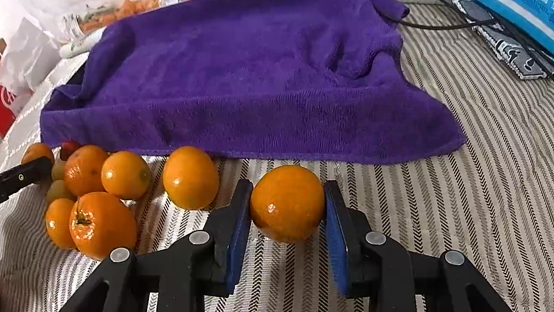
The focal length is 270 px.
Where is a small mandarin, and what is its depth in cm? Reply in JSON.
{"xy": [286, 193], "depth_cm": 9.8}
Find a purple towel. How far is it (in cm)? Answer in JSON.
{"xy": [248, 67], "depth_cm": 22.6}
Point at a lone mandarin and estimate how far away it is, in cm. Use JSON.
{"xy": [191, 177], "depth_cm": 13.0}
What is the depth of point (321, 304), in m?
0.098
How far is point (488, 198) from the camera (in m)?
0.113
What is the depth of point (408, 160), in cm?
14.2
